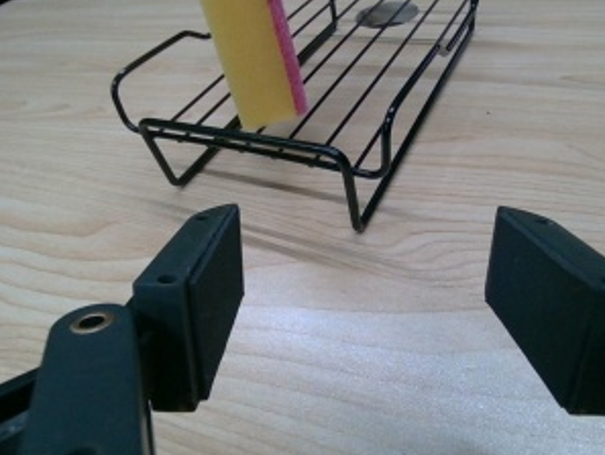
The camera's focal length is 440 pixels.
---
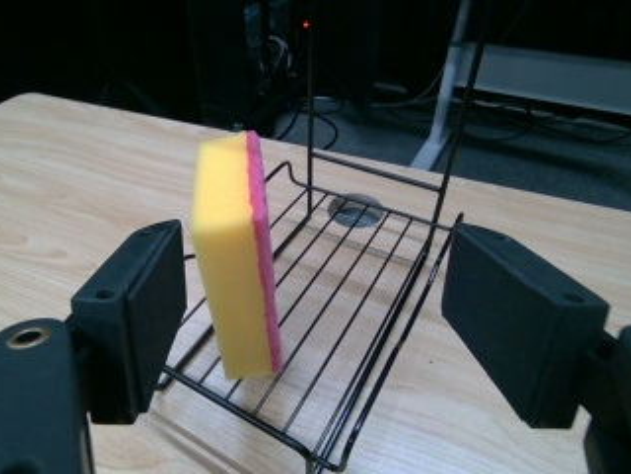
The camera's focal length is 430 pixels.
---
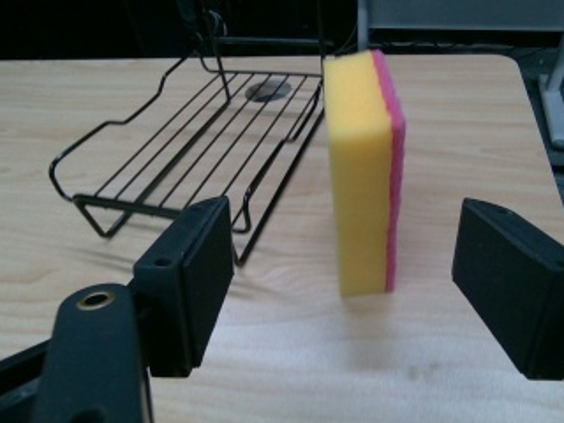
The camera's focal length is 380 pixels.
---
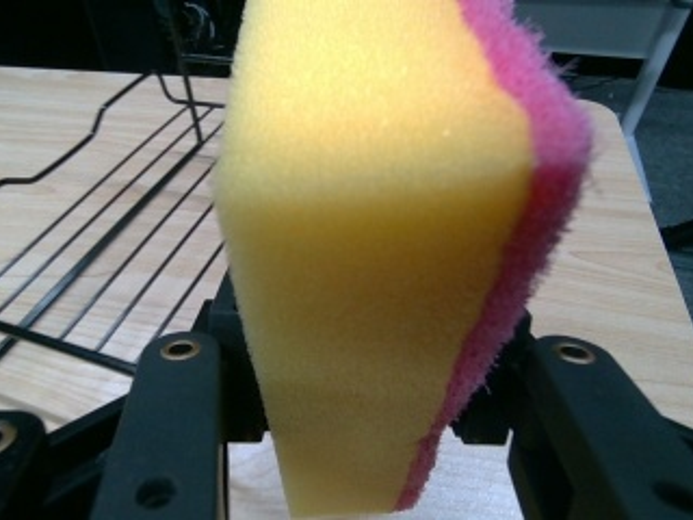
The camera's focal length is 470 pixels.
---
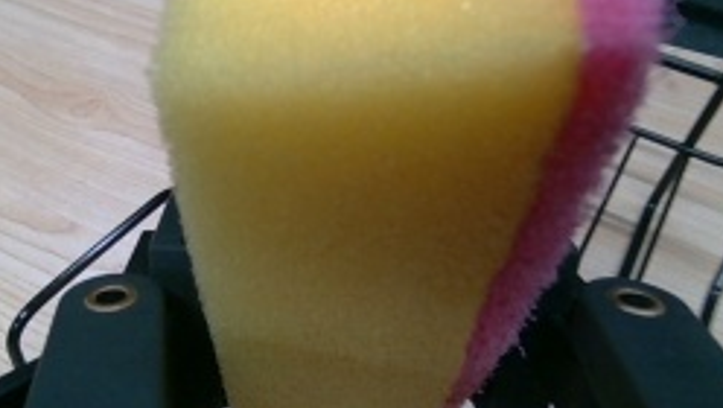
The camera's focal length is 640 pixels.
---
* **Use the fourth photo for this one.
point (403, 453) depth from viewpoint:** 7 centimeters
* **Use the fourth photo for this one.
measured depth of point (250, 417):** 8 centimeters
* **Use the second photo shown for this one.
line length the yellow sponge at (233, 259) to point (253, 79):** 148 centimeters
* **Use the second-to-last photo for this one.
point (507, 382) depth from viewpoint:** 8 centimeters
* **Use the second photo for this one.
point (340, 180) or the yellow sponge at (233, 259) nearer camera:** The yellow sponge at (233, 259)
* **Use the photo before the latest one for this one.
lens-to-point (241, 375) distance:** 8 centimeters
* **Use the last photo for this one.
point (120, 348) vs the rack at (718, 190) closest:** Point (120, 348)
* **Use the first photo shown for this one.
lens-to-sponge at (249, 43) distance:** 17 centimeters
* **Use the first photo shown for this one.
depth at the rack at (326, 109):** 27 centimeters
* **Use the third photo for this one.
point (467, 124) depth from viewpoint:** 31 centimeters
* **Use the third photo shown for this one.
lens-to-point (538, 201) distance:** 24 centimeters
